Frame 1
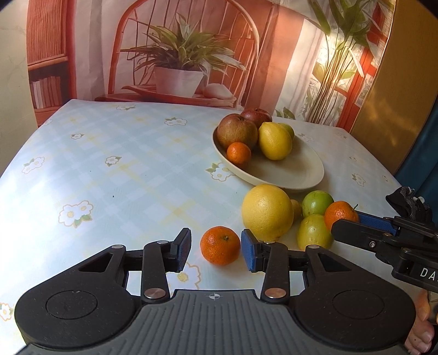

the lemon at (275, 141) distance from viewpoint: 0.296 metres
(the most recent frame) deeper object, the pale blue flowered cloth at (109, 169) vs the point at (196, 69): the point at (196, 69)
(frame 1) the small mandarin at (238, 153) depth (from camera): 0.272 metres
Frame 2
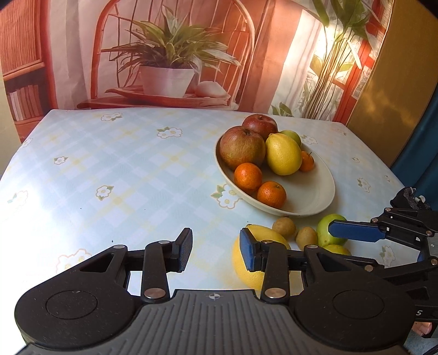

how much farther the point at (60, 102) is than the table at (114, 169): 0.147 metres
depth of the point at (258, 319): 0.048 metres
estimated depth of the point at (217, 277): 0.187 metres
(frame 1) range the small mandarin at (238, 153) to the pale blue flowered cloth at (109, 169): 0.178 metres
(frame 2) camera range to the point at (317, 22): 0.390 metres
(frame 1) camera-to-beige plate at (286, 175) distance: 0.312 metres
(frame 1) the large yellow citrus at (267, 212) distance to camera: 0.190 metres
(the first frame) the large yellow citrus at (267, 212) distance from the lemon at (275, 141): 0.147 metres
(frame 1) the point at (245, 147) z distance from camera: 0.277 metres
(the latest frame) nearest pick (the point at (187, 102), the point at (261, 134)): the point at (261, 134)
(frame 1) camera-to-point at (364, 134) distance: 0.683 metres
